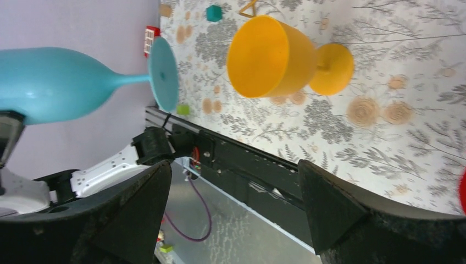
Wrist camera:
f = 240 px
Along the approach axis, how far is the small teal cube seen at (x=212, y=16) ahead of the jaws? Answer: 42.7cm
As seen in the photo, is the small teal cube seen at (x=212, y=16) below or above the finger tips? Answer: Above
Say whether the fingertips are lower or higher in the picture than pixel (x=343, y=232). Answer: Higher
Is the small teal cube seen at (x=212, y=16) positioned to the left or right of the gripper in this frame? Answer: Left
